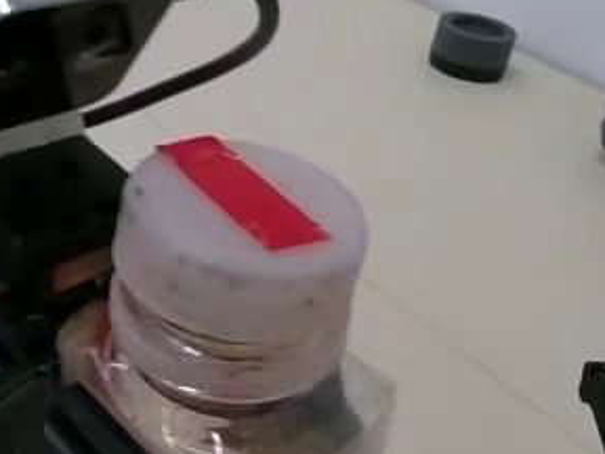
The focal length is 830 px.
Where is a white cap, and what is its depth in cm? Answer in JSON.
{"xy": [236, 240], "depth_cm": 11.4}
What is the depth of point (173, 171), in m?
0.12
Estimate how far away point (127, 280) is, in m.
0.12
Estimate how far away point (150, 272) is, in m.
0.12
